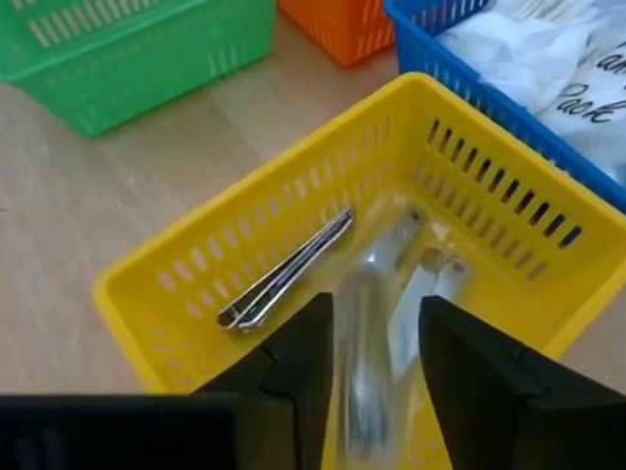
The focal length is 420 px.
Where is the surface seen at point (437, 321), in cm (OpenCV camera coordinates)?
(2.6, 1.8, 8.9)

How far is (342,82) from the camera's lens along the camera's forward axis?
0.841 ft

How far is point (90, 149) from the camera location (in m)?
0.245

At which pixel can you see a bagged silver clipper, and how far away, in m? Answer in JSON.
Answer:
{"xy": [373, 333], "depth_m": 0.173}

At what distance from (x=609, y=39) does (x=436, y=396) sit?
180 millimetres

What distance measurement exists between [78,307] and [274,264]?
0.093 m

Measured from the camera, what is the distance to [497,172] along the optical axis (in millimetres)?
164

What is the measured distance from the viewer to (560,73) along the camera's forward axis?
0.572 feet

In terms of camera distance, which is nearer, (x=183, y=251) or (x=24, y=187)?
(x=183, y=251)

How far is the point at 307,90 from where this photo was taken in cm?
25.5

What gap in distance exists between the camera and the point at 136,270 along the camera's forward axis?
0.475 ft

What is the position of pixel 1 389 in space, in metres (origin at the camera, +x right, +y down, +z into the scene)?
(-0.131, 0.065, 0.182)

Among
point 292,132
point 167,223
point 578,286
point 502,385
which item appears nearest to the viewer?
point 502,385

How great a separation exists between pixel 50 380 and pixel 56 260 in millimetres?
58

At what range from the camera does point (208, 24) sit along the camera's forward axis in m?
0.226

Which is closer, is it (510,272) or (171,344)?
(171,344)

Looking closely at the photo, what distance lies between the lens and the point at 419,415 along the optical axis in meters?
0.166

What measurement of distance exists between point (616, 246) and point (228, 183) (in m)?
0.174
